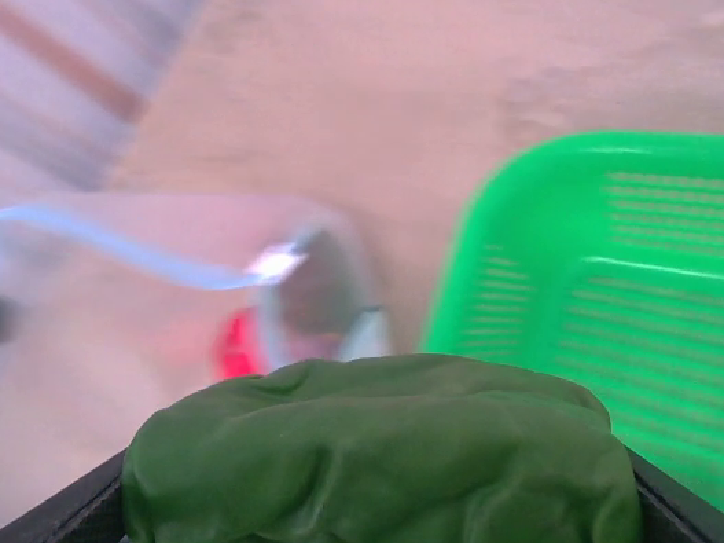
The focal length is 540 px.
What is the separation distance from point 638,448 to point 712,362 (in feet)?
0.21

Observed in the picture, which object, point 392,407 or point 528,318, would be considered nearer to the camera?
point 392,407

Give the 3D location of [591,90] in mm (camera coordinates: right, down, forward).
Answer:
(172, -136, 402)

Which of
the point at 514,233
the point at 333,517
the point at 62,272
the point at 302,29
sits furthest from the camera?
the point at 62,272

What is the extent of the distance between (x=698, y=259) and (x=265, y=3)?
53.8 cm

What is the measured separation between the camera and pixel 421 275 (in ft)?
1.37

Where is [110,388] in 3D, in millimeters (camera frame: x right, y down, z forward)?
(-251, 117, 543)

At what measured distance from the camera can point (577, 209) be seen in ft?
1.04

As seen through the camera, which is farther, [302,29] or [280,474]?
[302,29]

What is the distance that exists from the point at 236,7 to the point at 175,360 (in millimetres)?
427

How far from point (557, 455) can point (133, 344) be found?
0.54 m

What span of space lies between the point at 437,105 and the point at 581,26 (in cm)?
12.7

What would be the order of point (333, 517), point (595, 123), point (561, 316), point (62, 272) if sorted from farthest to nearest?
point (62, 272), point (595, 123), point (561, 316), point (333, 517)

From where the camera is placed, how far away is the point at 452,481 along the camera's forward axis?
0.07 m

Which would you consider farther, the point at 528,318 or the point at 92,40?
the point at 92,40

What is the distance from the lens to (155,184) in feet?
2.02

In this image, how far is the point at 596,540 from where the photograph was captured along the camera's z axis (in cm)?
7.1

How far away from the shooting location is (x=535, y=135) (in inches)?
16.19

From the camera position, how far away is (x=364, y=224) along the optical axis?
46.0 centimetres

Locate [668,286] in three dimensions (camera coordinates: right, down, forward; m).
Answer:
(0.190, 0.009, 0.328)

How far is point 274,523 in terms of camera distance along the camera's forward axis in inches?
2.84

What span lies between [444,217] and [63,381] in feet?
1.46

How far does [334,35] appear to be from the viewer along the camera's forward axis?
55.8 cm
